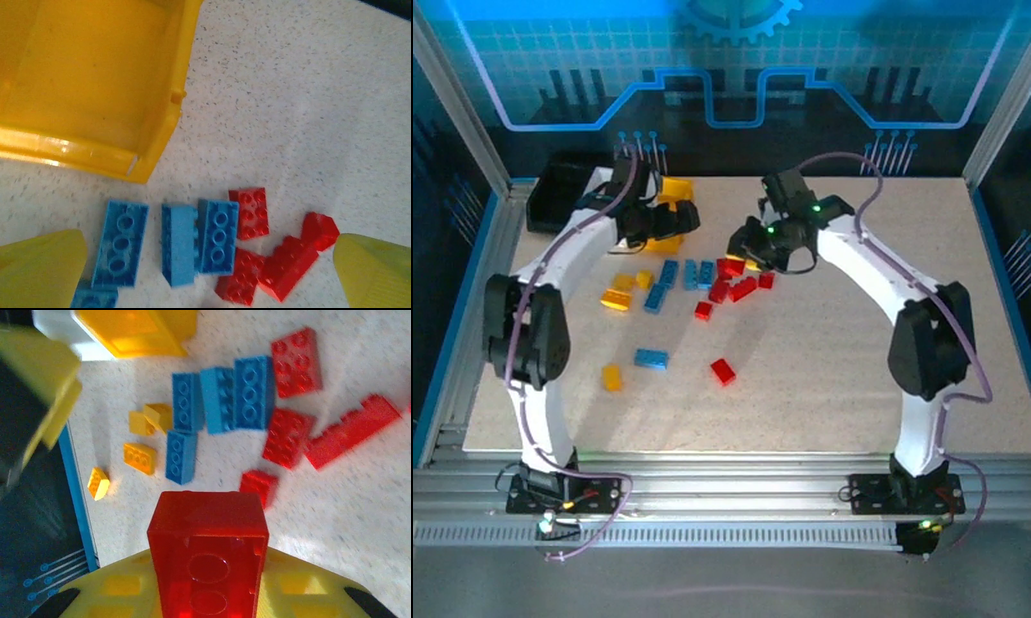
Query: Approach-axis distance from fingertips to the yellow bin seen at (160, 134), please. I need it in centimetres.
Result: 8.1 centimetres
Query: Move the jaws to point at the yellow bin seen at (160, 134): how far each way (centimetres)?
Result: 3.1 centimetres left, 1.0 centimetres up
